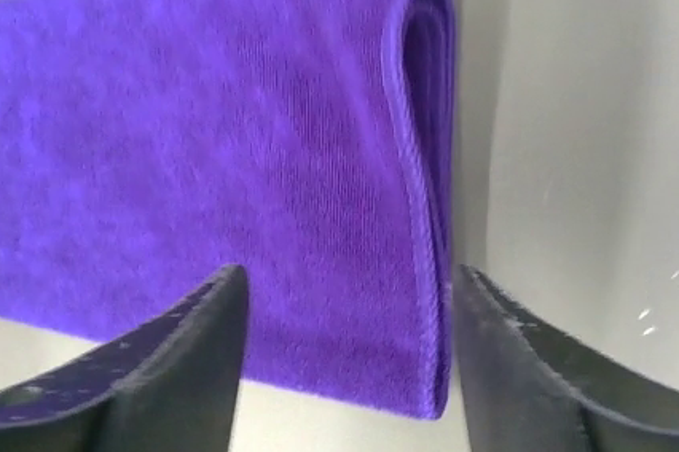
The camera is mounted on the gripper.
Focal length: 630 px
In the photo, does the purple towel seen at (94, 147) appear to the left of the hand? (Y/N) Y.
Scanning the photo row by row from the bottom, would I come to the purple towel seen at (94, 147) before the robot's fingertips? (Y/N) N.
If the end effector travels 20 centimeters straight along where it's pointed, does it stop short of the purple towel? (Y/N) N.
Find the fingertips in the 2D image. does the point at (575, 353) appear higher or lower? Lower.
